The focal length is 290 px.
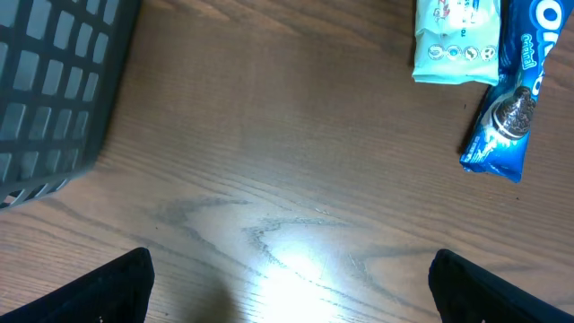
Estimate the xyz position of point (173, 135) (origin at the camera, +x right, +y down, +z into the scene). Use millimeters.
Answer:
(-123, -28, 310)

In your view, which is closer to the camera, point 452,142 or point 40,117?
point 40,117

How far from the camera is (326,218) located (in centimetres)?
30.9

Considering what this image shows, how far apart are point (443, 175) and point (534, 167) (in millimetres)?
93

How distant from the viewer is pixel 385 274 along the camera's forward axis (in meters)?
0.309

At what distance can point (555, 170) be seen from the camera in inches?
11.70

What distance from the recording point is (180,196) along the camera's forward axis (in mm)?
314

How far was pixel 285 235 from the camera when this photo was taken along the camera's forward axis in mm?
311

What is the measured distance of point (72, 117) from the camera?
9.84 inches

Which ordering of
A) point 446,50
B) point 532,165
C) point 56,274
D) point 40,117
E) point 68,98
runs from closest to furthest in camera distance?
point 40,117 < point 68,98 < point 446,50 < point 532,165 < point 56,274

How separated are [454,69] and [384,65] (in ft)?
0.213

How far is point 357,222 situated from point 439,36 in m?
0.194

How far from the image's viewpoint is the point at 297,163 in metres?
0.307

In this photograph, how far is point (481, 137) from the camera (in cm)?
27.1

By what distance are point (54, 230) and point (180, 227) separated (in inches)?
5.67

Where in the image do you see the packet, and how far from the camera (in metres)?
(453, 40), 0.259 metres

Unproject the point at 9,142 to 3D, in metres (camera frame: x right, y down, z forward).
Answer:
(-0.190, -0.014, 0.196)

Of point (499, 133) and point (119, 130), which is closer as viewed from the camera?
point (499, 133)
